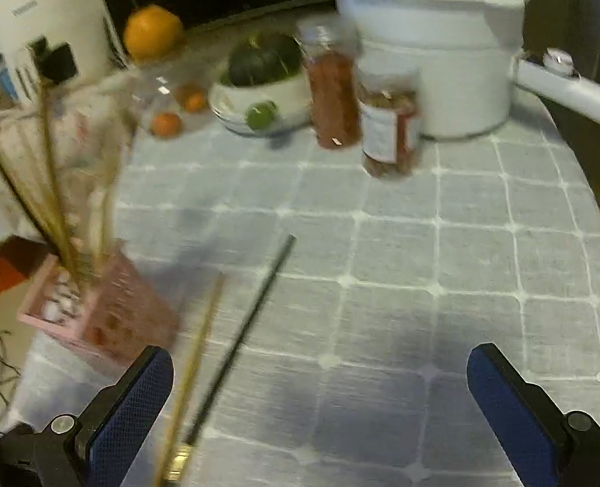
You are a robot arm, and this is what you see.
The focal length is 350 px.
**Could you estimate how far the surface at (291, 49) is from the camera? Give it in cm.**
Around 39.8 cm.

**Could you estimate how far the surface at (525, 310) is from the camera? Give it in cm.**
Around 23.1 cm.

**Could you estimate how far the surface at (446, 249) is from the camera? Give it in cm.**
Around 28.3 cm.

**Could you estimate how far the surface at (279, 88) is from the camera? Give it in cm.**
Around 37.5 cm.

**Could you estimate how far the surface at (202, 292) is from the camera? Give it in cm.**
Around 30.2 cm.

